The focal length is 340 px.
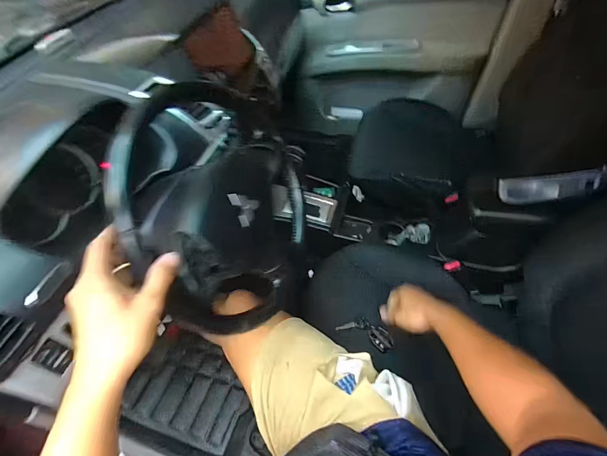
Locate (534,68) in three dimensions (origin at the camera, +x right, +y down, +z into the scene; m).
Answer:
(0.780, -0.539, 1.153)

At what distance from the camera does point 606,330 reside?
600mm

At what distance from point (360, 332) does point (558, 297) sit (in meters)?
0.405

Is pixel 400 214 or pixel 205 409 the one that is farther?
pixel 400 214

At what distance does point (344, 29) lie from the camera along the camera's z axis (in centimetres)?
128.9

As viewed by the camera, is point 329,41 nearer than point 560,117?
No

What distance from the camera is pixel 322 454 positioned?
446 millimetres

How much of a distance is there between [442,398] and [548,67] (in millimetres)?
1102

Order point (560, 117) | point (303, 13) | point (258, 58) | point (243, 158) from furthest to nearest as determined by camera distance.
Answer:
point (303, 13) → point (560, 117) → point (258, 58) → point (243, 158)

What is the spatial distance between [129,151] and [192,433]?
31.23 inches

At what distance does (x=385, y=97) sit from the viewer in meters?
1.397

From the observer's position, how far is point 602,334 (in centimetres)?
60.9

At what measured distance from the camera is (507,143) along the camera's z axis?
4.169 feet

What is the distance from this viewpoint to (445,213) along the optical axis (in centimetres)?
104.7

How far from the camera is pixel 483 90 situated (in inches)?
51.23

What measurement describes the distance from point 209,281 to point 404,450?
34.8 centimetres

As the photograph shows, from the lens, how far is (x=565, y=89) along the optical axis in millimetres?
1090

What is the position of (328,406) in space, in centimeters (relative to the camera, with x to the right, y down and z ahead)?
(3.9, 27.3, 52.3)

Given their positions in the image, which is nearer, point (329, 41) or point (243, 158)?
point (243, 158)

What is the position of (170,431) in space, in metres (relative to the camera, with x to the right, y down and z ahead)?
(-0.344, 0.527, 0.882)

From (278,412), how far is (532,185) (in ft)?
2.331

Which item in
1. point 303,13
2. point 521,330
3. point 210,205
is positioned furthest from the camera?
point 303,13

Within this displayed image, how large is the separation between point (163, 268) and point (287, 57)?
41.11 inches
